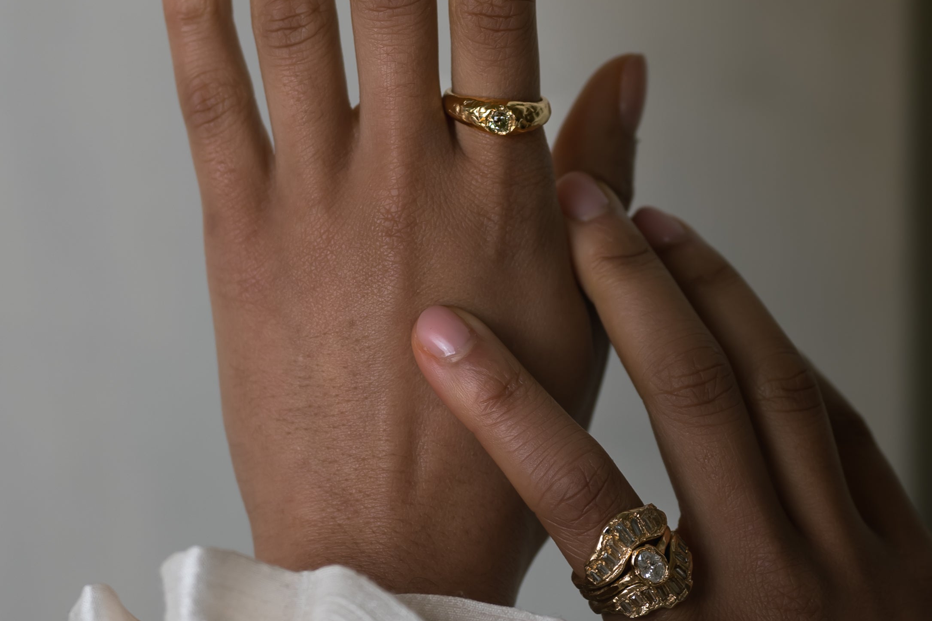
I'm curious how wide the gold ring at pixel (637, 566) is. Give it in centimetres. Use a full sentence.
The width across the gold ring at pixel (637, 566) works out to 2.3 cm.
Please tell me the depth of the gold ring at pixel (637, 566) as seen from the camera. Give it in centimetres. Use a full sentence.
Looking through the camera, the gold ring at pixel (637, 566) is about 36.0 cm away.
